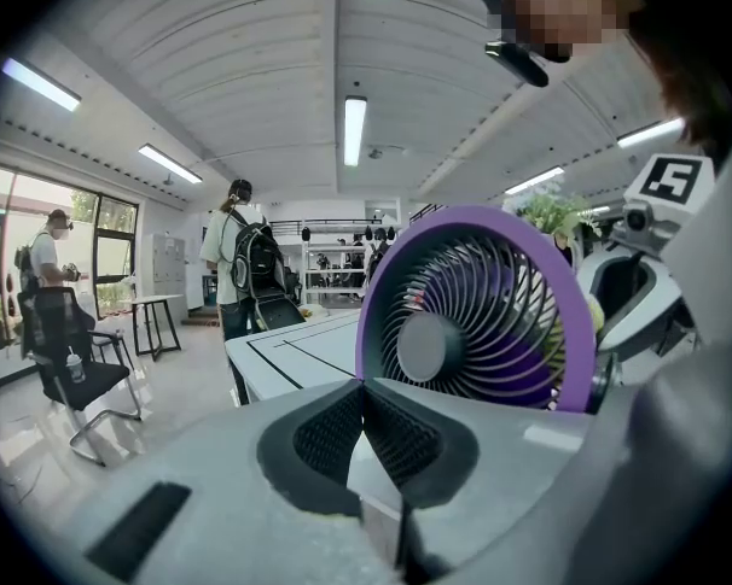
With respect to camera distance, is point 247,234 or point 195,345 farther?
point 195,345

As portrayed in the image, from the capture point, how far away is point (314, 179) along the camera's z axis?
3.226 meters

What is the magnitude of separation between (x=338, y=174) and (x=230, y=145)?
1966 millimetres

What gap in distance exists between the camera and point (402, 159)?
8.875ft

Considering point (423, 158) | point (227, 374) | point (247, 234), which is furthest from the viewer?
point (423, 158)

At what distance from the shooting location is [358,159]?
2183 millimetres

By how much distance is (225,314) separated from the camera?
35.89 inches

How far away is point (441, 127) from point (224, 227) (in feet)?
9.152

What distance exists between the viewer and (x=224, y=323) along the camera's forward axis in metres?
0.930

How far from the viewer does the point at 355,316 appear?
675 mm

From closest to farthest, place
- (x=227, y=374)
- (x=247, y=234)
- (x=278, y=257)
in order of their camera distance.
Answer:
(x=247, y=234) < (x=278, y=257) < (x=227, y=374)

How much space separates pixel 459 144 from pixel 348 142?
1.741 m

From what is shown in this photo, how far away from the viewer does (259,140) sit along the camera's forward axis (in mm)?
1881

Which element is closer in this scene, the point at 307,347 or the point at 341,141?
the point at 307,347

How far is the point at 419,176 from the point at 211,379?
181.38 inches

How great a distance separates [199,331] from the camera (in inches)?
105.86

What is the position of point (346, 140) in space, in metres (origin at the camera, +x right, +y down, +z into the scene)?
(-0.225, -1.793, 1.761)

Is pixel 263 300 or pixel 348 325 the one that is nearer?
pixel 348 325

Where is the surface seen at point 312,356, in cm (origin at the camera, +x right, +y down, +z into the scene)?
(-10.5, 12.6, 33.9)

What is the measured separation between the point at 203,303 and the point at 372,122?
526.8 cm

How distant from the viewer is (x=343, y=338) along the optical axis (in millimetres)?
446

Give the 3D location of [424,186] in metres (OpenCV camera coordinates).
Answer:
(1.292, -2.325, 3.562)

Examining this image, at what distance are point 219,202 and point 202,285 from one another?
215.5 cm
